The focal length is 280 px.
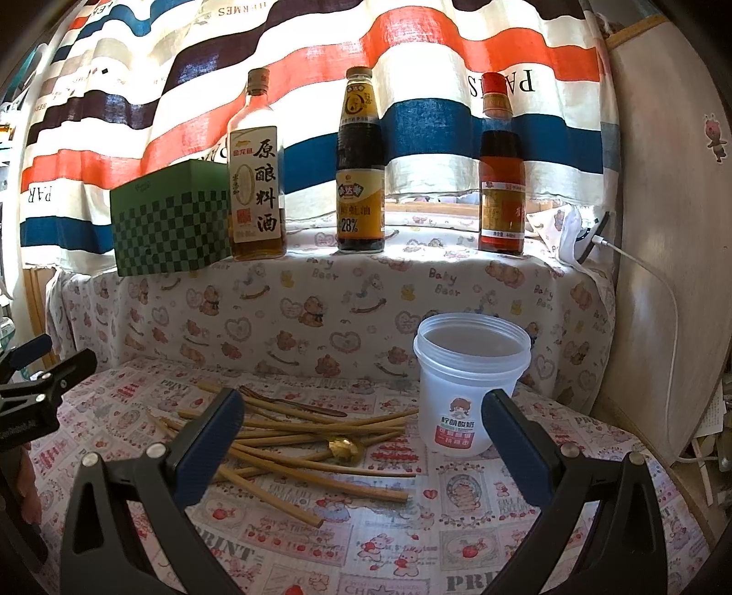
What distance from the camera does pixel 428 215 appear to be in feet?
1.295

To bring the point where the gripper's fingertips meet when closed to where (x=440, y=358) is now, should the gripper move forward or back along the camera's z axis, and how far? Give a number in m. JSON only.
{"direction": "forward", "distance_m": 0.059}

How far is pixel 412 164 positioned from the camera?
0.844ft

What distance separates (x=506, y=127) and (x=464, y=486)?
0.395 meters

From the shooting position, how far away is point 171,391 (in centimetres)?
28.7

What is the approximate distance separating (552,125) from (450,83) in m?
0.140

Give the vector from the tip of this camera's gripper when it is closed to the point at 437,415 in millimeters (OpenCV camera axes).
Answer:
(57, 49, 78)

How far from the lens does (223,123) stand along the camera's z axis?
32.7cm

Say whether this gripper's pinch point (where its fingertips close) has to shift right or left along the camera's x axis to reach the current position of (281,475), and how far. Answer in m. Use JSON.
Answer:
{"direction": "left", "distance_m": 0.067}

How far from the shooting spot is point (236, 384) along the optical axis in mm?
318

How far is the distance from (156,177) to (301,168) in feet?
0.626

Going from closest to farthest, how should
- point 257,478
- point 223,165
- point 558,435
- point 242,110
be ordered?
point 257,478, point 558,435, point 242,110, point 223,165

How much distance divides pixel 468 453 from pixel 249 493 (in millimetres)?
183

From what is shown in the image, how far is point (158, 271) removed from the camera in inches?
11.38

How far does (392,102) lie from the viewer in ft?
0.800

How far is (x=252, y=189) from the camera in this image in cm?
28.6

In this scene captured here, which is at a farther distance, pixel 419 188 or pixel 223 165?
pixel 223 165

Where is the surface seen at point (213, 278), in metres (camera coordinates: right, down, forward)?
(-0.183, -0.036, 0.305)

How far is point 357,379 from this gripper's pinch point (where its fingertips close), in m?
0.214

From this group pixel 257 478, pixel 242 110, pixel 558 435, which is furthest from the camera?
pixel 242 110

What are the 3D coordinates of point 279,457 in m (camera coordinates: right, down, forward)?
(-0.070, 0.123, 0.202)

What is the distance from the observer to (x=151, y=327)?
331 mm

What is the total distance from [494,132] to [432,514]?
40.4 centimetres

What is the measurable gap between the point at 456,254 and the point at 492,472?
0.747 feet

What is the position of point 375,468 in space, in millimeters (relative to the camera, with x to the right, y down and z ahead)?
(9, 131, 203)

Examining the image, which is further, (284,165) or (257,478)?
(284,165)
